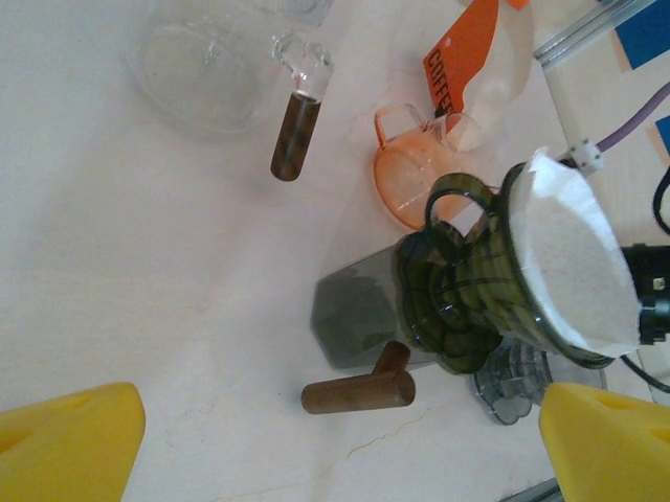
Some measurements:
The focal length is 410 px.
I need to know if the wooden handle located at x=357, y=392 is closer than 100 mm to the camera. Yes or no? no
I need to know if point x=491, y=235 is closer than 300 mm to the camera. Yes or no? yes
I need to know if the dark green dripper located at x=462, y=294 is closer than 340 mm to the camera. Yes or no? yes
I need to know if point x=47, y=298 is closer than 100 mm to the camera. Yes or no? no
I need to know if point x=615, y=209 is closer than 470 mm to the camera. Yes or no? no
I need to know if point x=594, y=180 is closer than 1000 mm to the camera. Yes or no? yes
